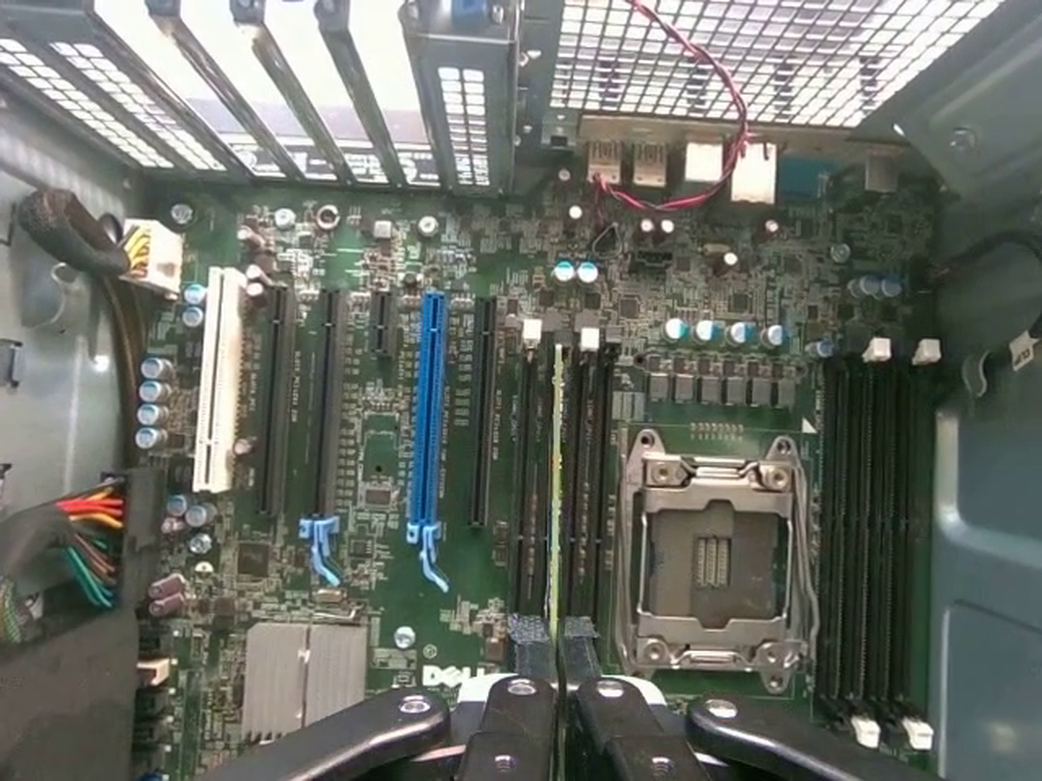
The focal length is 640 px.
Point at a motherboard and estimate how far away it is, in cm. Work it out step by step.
Position in the image: (440, 418)
Endpoints: (171, 475), (842, 475)
Size in the image = 842 - 171 = 671 px
Actual size ≈ 26.7 cm
Depth = focal length * actual size / size in the image = 640 * 26.7 / 671 = 25.5 cm
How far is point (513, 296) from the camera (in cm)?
26.2
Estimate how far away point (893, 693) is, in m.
0.25
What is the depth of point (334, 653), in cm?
24.8
